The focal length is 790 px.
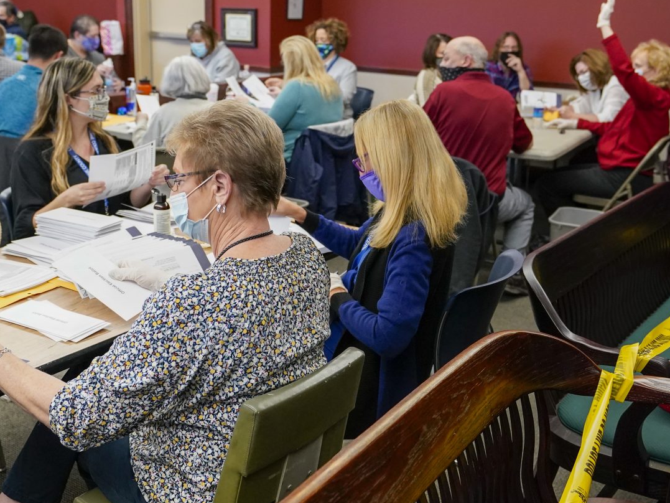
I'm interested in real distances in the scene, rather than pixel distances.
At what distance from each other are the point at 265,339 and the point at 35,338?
2.13 feet

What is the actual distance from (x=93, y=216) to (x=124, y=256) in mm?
389

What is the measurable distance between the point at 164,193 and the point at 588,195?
2833 mm

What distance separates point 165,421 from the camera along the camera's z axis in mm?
1463

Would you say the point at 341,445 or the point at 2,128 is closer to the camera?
the point at 341,445

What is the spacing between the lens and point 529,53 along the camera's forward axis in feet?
22.6

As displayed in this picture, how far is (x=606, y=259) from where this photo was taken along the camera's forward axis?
2331 millimetres

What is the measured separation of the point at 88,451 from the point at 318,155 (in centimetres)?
246

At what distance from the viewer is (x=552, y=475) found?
1.64 metres

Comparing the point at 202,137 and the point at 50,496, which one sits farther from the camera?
the point at 50,496

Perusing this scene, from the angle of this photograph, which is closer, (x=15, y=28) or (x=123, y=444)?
(x=123, y=444)

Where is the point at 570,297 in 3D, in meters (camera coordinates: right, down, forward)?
(0.63, 0.12, 2.12)

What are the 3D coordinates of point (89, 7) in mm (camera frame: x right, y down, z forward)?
(-3039, -3021, 9727)

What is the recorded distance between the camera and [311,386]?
1.34 meters

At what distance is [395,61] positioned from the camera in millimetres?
7594

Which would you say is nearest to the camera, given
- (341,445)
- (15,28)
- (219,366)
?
(219,366)

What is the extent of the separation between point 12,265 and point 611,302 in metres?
1.75

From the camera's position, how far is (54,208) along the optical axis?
267 cm

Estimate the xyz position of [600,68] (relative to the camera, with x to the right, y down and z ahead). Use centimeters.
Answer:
(188, -129, 557)

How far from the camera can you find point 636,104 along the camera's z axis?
14.8ft

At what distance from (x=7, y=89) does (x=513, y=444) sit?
3.48 meters

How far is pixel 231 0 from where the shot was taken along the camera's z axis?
7.48 m

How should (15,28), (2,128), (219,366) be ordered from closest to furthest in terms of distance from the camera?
(219,366), (2,128), (15,28)
